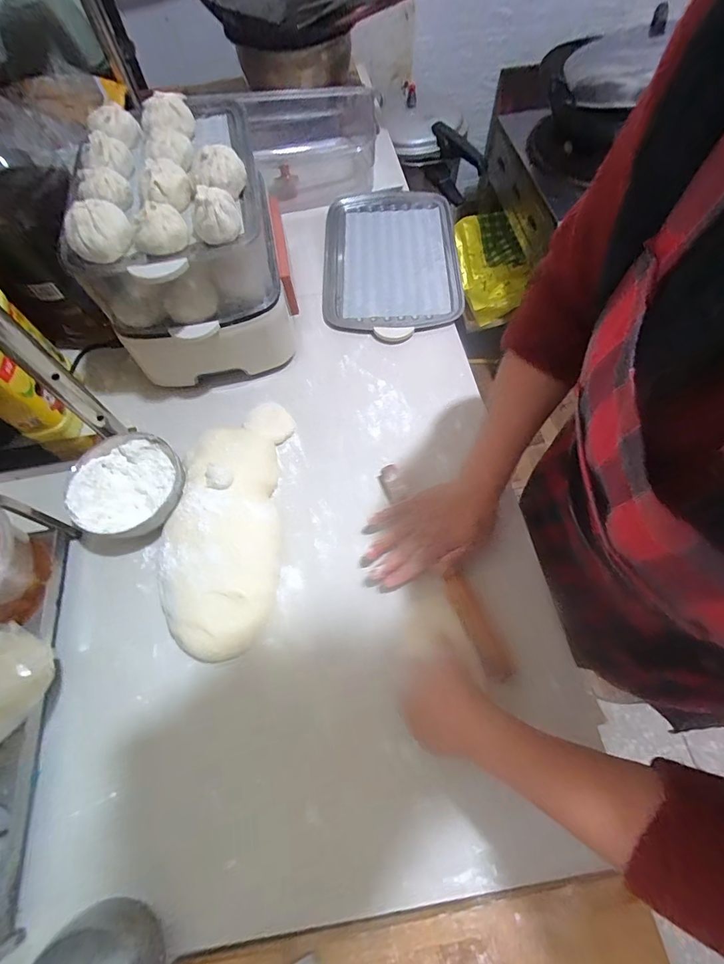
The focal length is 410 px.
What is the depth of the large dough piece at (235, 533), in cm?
51.4
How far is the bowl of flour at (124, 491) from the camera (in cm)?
53.5
